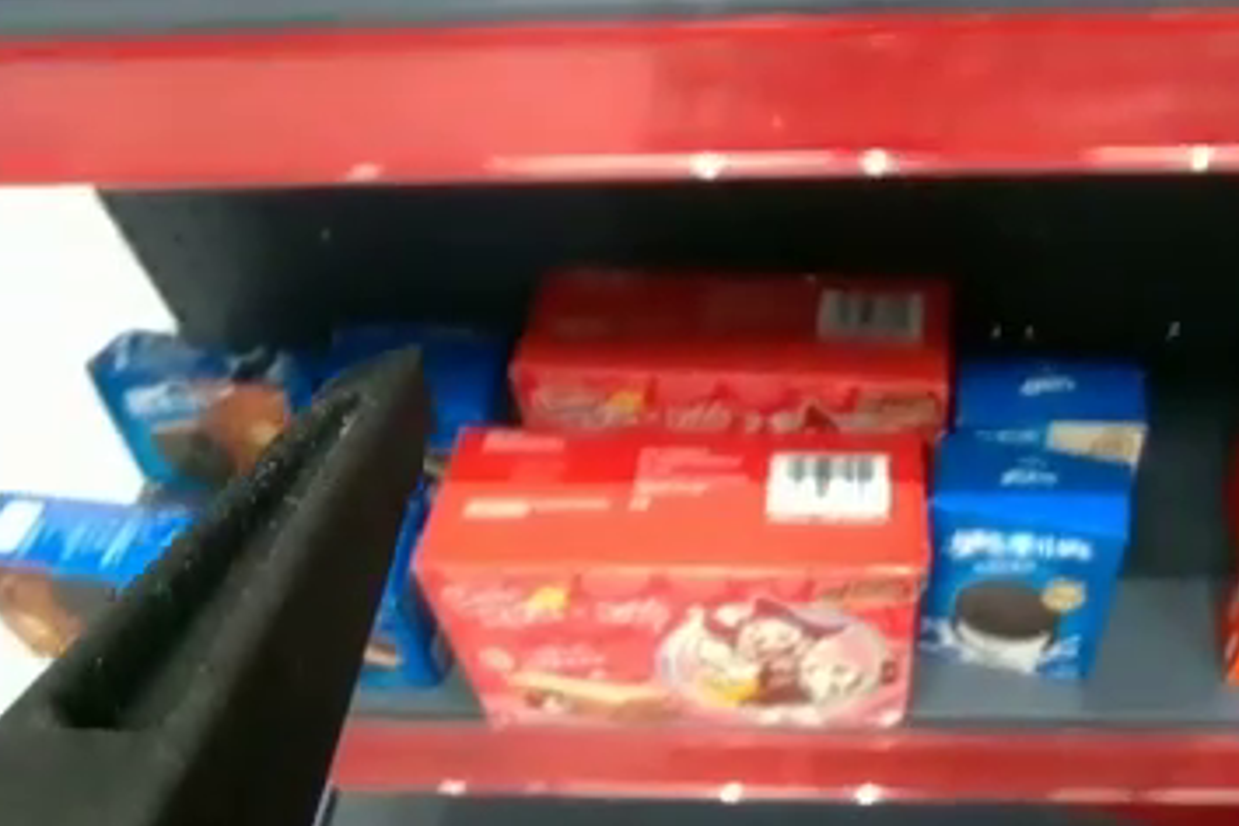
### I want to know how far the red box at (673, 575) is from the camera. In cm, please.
53.0

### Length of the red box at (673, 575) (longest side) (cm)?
24.0

